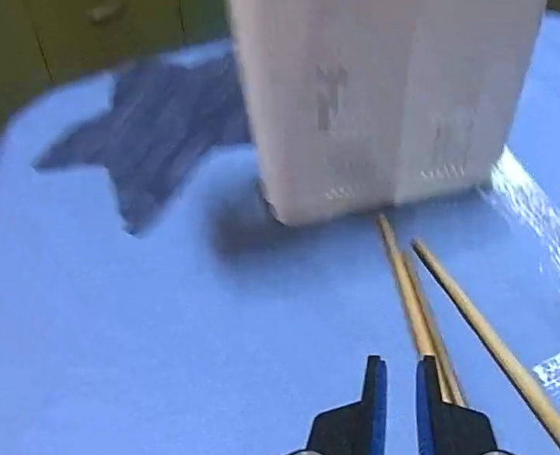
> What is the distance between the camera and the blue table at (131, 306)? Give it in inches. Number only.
9.7
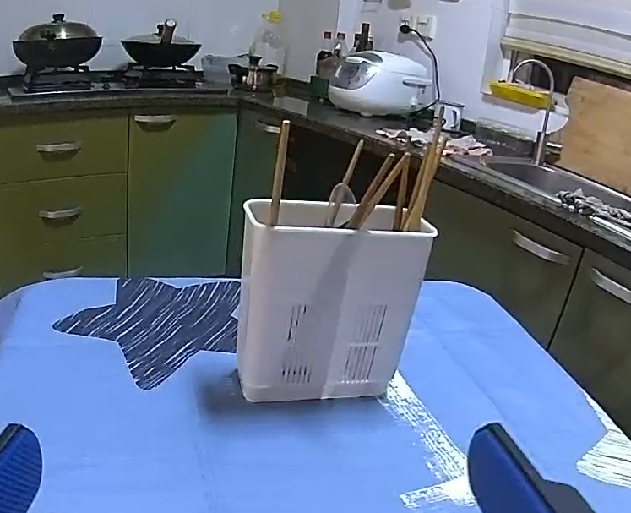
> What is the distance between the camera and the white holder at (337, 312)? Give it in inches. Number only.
15.8
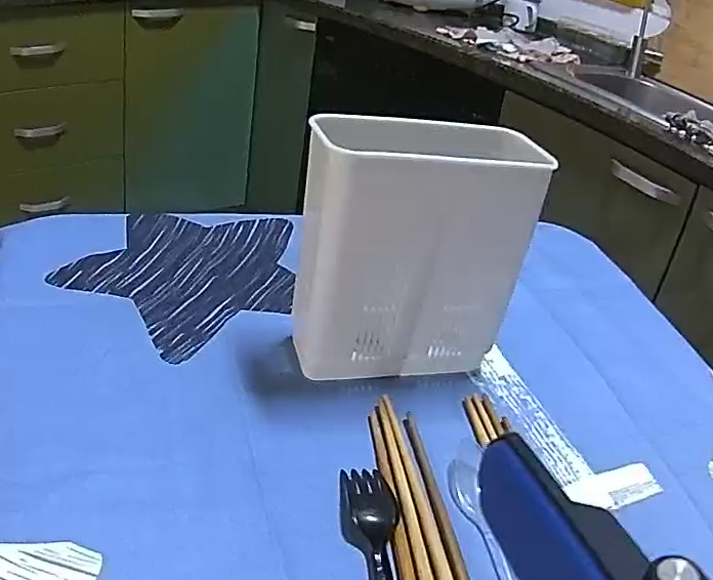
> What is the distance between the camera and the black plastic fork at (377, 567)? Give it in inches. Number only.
11.6
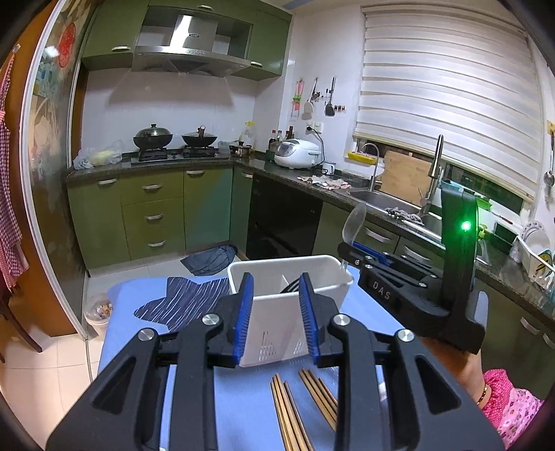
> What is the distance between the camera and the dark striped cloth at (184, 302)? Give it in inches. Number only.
14.5
